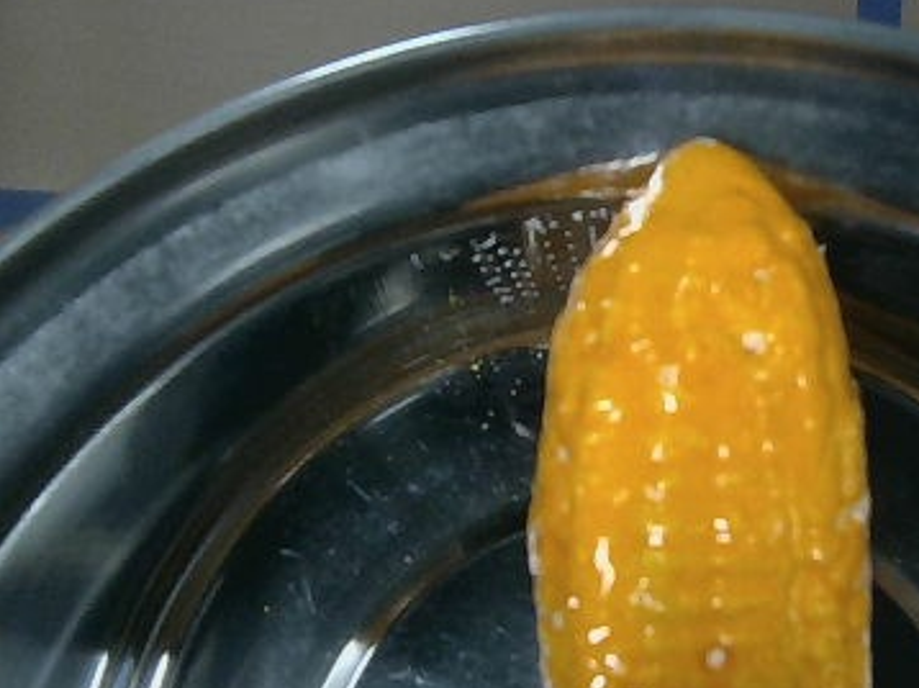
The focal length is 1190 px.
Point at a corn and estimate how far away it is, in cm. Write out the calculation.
Position in the image: (702, 530)
Opposite edges: (533, 571), (871, 562)
Span in pixels = √((871 - 533)² + (571 - 562)²) = 338 px
True span ≈ 4.2 cm
Depth = focal length × true span / span in pixels = 1190 × 4.2 / 338 = 14.8 cm
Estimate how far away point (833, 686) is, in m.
0.14
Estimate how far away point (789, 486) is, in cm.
14.3
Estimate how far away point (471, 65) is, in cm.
16.9
